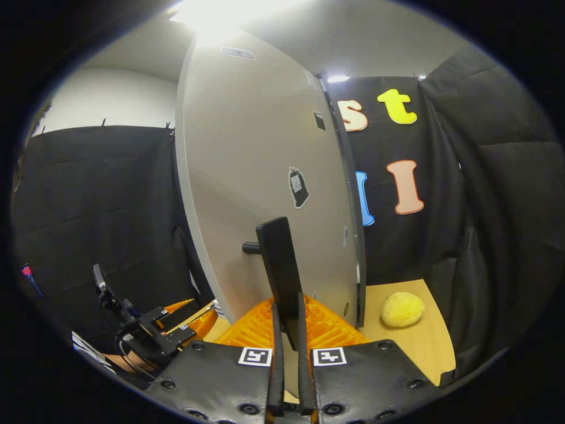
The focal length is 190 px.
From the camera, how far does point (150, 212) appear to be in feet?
4.05

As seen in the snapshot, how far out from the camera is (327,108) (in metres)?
0.35

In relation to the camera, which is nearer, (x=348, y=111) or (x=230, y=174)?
(x=230, y=174)

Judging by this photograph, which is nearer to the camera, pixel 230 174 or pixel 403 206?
pixel 230 174

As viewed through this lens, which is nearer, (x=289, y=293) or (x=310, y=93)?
(x=289, y=293)

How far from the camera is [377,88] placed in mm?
715

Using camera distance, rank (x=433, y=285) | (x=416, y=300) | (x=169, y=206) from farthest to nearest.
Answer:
(x=169, y=206)
(x=433, y=285)
(x=416, y=300)

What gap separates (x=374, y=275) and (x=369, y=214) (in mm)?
382

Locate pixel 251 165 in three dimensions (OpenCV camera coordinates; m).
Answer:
(-0.027, -0.045, 0.154)

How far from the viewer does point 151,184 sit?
3.953ft

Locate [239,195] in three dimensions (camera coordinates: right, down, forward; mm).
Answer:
(-33, -14, 142)

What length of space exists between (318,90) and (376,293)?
87.9 cm

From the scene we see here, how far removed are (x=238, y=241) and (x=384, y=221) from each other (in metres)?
0.87

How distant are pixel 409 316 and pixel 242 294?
62.2 centimetres

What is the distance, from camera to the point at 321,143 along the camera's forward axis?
0.29 meters

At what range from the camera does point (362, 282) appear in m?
0.41

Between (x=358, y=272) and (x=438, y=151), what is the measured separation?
0.82m

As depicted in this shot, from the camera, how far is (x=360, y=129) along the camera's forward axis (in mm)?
796

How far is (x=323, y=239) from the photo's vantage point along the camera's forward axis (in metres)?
0.26

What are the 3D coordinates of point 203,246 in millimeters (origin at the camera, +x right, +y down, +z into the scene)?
(-52, 26, 115)

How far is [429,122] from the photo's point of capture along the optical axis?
0.64 meters

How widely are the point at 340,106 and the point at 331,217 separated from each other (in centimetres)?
86.1

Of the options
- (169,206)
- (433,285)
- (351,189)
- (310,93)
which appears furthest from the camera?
(169,206)
